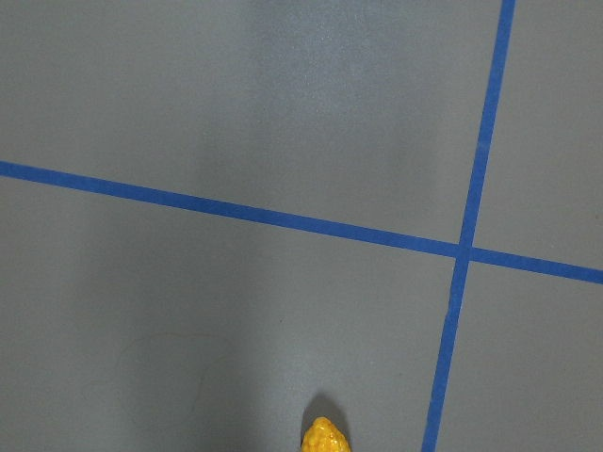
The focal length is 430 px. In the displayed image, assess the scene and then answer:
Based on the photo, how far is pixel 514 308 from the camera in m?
0.316

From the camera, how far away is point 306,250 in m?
0.309

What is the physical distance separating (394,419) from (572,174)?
0.724 ft

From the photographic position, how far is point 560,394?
0.318 m

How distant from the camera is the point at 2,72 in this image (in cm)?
29.9

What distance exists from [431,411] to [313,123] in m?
0.224

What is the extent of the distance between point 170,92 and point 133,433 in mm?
241

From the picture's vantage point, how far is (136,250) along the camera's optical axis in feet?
0.997

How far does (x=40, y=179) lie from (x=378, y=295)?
9.85 inches

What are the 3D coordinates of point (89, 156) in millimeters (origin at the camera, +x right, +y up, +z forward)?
(-148, 47, 302)

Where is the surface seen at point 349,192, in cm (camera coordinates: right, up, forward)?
(3.4, 2.3, 31.1)

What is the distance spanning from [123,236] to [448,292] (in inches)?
9.22

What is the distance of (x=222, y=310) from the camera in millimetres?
307

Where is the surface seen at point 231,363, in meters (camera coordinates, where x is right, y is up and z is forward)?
(-0.050, -0.098, 0.307)

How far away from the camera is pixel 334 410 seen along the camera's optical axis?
12.24 inches

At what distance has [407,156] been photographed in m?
0.312

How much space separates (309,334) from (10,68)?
27.9 cm

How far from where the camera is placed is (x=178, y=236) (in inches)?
12.02
